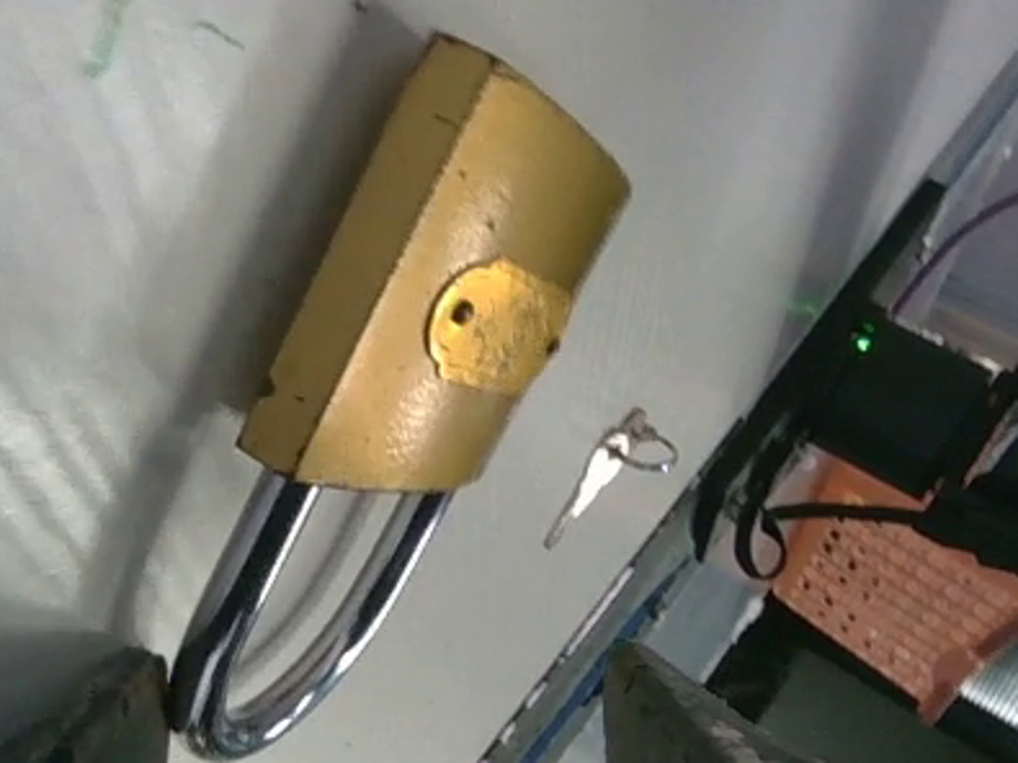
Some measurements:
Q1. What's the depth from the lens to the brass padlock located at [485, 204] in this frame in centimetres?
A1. Approx. 12.3cm.

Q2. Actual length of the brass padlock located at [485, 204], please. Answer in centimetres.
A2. Approx. 9.7cm.

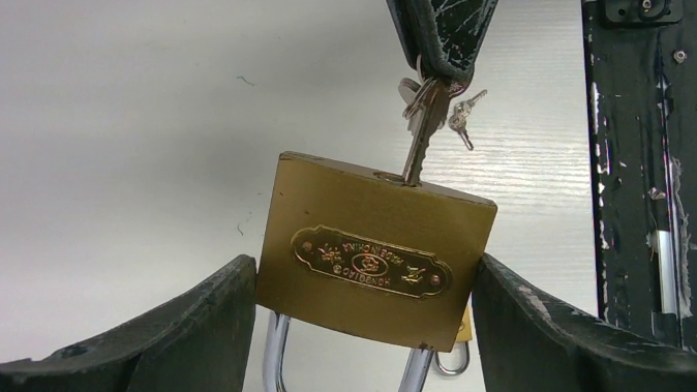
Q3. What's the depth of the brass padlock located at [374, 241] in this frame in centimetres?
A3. Approx. 13.1cm.

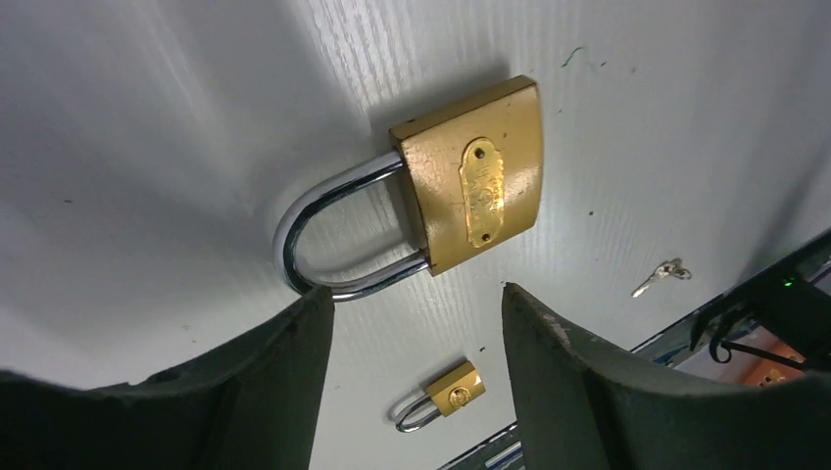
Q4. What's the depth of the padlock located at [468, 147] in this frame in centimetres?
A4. Approx. 13.1cm.

